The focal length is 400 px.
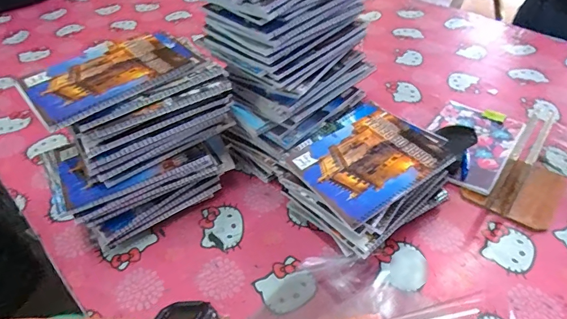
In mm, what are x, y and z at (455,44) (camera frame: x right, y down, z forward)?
(452, -301, 1034)

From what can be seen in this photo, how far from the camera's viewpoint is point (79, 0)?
1.342 m

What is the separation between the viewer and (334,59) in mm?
620

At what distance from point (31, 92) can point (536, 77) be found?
100.1cm

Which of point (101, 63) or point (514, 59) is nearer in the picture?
point (101, 63)

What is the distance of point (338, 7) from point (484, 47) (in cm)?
62.5

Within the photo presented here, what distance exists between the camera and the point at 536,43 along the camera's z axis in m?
1.016

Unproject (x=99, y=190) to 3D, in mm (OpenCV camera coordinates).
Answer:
(-250, 42, 541)

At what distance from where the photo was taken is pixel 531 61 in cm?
95.9

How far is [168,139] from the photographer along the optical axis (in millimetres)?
547

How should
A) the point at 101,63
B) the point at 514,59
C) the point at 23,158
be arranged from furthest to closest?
1. the point at 514,59
2. the point at 23,158
3. the point at 101,63

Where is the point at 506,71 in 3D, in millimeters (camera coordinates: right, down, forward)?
(530, -209, 935)

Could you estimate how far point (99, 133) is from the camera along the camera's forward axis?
492mm

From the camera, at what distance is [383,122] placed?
0.622m

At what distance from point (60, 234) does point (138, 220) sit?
0.149m

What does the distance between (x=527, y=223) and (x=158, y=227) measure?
576 millimetres

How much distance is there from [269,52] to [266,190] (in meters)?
0.254

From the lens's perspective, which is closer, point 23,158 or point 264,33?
point 264,33

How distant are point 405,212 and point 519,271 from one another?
0.595ft

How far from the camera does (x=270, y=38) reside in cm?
50.7

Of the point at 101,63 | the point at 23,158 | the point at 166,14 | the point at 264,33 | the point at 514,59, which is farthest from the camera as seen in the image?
the point at 166,14

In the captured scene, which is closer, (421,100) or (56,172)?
(56,172)

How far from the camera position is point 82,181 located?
1.829ft
